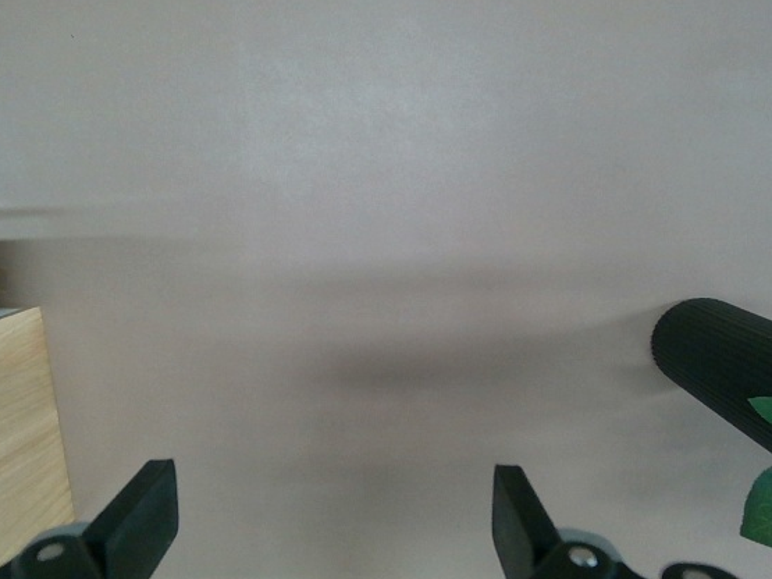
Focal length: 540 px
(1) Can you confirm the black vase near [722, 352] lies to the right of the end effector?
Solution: yep
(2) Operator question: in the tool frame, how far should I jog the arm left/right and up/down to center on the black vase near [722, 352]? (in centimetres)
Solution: Move 29.3 centimetres right and 3.0 centimetres down.
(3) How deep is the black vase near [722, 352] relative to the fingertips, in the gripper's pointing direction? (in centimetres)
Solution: 26.1 centimetres from the fingertips.
